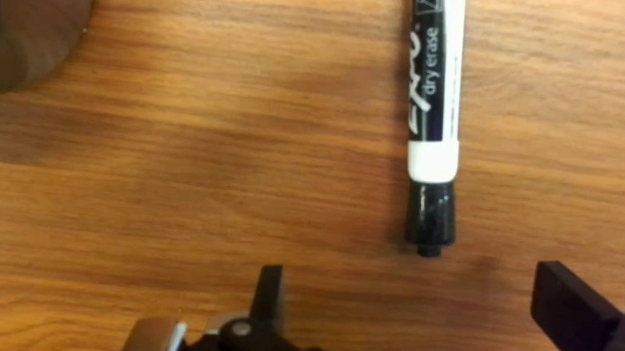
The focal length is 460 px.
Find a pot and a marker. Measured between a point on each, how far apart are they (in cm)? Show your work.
Pot: at (54, 37), depth ≈ 15.4 cm
Marker: at (434, 125), depth ≈ 16.2 cm
Offset in the image plane ≈ 13.1 cm
Depth offset = 16.2 − 15.4 = 0.8 cm
Total distance = √(offset in the image plane² + depth offset²) = √(13.1² + 0.8²) = 13.1 cm
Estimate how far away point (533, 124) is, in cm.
17.3
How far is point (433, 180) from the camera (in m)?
0.167
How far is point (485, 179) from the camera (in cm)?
17.9
